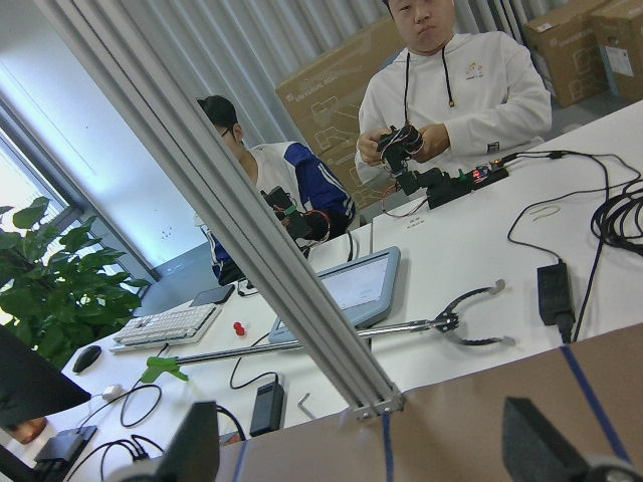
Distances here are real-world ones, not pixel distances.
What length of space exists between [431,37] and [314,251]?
710 mm

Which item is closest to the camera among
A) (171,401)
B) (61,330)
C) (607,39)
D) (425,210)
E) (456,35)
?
(171,401)

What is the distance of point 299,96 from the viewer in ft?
9.331

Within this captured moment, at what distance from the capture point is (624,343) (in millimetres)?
525

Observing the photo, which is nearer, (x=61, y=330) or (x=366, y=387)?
(x=366, y=387)

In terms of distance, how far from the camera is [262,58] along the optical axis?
3221 mm

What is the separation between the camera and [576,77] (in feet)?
8.856

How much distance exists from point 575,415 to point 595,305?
0.246m

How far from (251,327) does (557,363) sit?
0.739 meters

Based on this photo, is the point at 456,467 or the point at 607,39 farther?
the point at 607,39

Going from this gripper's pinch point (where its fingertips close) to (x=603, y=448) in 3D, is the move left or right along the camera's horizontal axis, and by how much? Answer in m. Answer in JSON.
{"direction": "right", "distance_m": 0.261}

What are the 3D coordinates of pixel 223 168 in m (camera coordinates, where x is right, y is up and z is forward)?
(-0.097, 0.071, 0.454)

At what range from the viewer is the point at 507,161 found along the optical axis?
113.2 cm

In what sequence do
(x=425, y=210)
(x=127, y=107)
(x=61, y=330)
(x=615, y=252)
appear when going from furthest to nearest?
(x=61, y=330), (x=425, y=210), (x=615, y=252), (x=127, y=107)

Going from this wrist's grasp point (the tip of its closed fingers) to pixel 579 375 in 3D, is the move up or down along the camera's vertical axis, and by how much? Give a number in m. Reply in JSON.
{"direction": "down", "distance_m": 0.093}

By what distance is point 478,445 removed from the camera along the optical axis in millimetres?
521

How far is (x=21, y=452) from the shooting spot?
124.2 centimetres

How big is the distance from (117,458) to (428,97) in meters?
1.228

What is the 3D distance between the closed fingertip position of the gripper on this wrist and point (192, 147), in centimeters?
34.8

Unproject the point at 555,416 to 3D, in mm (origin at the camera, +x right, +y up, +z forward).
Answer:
(249, -189, 502)

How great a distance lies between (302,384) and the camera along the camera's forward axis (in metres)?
0.875

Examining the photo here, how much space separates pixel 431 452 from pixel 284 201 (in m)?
0.808

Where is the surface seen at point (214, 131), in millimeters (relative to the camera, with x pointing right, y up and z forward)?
(-106, 107, 456)

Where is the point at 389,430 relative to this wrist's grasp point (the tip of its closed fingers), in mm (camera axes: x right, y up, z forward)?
(72, -185, 437)

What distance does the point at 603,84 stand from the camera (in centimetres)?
268.9

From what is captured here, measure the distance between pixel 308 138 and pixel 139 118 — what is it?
2581 mm

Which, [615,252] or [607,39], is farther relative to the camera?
[607,39]
